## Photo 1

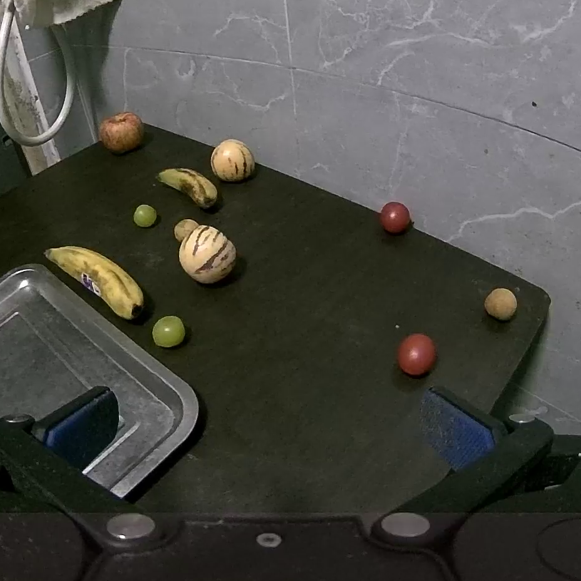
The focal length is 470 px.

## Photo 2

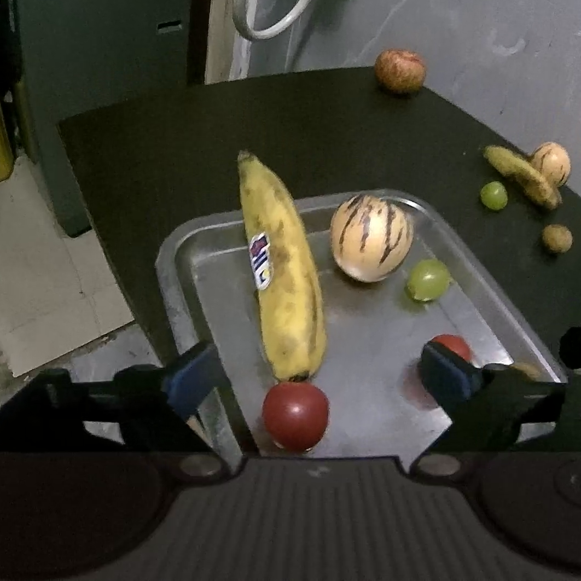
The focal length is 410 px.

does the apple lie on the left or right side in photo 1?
left

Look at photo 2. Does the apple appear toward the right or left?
right

